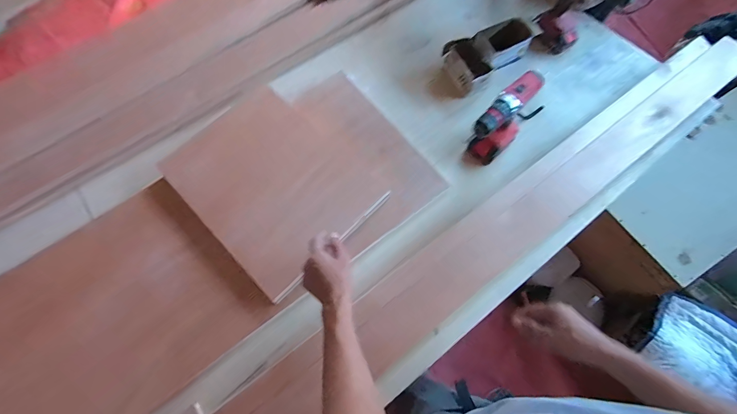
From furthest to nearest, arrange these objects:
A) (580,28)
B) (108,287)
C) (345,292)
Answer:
(580,28)
(108,287)
(345,292)

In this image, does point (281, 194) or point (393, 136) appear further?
point (393, 136)

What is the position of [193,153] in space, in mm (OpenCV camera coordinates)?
(-403, -122, 762)

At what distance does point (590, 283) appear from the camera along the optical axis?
132.9 centimetres

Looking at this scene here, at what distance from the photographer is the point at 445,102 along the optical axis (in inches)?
36.78

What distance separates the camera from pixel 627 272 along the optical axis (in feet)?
4.018

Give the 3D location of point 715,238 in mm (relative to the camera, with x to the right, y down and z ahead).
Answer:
(1147, 105, 1112)

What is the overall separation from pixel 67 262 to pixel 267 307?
42.8cm

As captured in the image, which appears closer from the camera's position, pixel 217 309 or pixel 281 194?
pixel 281 194

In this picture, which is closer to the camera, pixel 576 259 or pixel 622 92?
pixel 622 92

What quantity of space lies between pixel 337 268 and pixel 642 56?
105.5 centimetres

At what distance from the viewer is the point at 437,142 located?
2.890ft

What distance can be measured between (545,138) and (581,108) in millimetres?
124

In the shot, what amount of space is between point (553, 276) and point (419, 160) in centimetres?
88.2

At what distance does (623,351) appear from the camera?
51.0 cm

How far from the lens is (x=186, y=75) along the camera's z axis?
882mm

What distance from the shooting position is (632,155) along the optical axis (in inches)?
32.91

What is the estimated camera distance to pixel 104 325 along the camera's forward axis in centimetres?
73.1

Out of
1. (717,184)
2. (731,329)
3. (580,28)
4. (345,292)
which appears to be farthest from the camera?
(717,184)

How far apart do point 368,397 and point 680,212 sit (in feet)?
4.318

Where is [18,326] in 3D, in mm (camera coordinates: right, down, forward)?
(-686, 235, 642)

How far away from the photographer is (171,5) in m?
1.060

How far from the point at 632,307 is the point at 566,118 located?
32.08 inches
